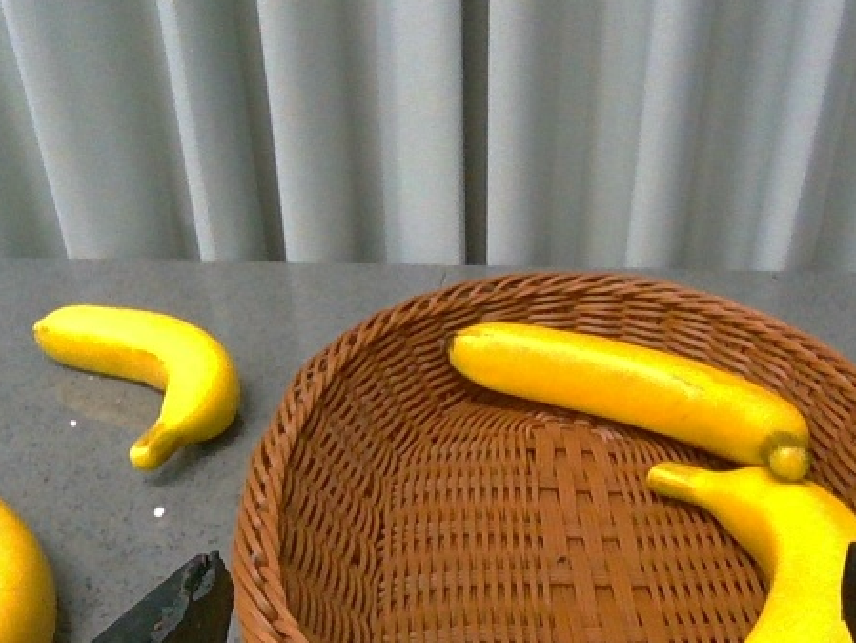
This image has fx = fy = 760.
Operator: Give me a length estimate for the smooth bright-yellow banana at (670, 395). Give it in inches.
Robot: approximately 7.2 in
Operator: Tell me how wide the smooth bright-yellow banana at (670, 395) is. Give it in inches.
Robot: approximately 1.5 in
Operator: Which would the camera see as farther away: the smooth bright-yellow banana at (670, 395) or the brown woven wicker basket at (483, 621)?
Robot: the smooth bright-yellow banana
